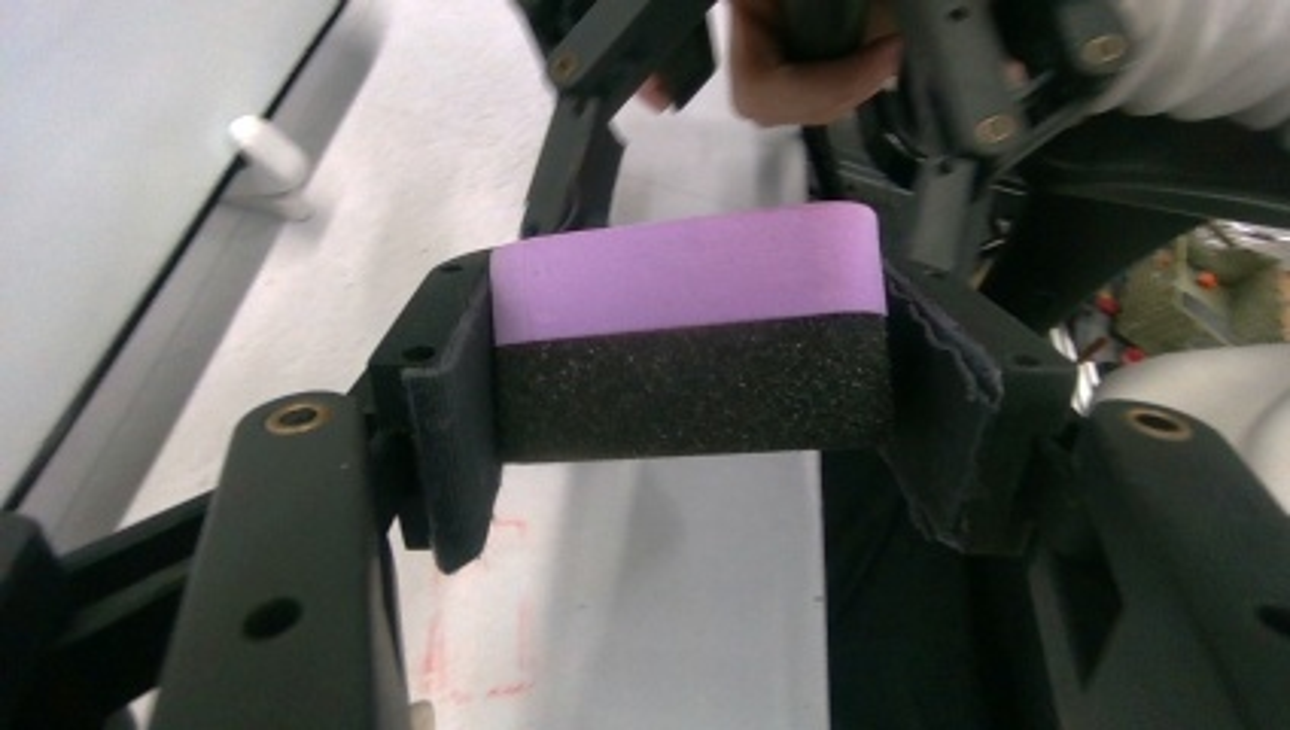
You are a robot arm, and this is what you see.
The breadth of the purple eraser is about 1.6 centimetres.
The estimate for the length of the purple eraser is 5.7 centimetres.
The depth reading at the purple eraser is 9.4 centimetres.
